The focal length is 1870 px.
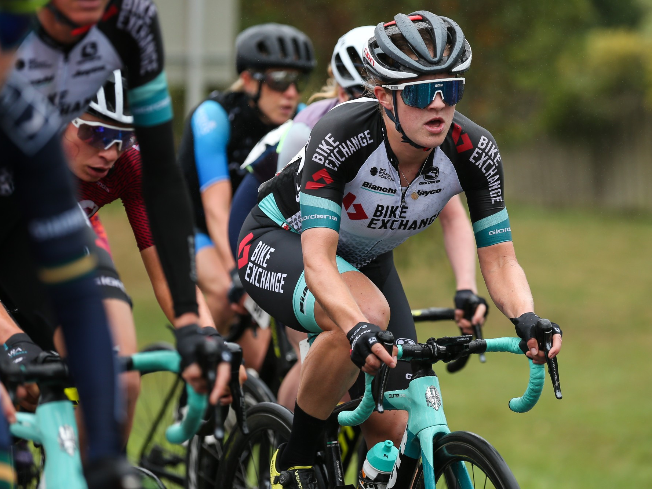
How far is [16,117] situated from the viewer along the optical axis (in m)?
4.56

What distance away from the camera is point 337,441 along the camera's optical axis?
8.34 meters

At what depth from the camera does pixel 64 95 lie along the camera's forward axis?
6.30 metres

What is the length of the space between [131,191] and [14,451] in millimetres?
1487

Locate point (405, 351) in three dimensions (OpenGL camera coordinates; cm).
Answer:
(28, -38, -673)

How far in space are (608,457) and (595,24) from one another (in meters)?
41.9

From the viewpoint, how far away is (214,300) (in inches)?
484

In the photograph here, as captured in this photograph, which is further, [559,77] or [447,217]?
[559,77]

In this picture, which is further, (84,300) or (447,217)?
(447,217)

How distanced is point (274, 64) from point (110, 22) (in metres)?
6.50

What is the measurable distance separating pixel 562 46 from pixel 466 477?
22248 millimetres

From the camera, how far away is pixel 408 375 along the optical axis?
763 cm

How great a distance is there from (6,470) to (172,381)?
10645 mm

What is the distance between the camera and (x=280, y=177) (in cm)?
861

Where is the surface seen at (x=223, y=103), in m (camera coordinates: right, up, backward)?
(-0.68, 0.94, -12.49)

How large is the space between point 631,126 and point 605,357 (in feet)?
101

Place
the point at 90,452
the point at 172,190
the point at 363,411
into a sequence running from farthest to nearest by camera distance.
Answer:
1. the point at 363,411
2. the point at 172,190
3. the point at 90,452

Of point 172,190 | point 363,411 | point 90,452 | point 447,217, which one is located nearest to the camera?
point 90,452

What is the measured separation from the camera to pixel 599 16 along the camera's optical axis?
49.4m

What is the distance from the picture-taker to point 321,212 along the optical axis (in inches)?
288

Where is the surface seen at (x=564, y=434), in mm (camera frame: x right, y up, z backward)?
(2555, -2035, -20098)

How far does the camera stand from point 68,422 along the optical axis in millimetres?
5761

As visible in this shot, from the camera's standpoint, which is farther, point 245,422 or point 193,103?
point 193,103
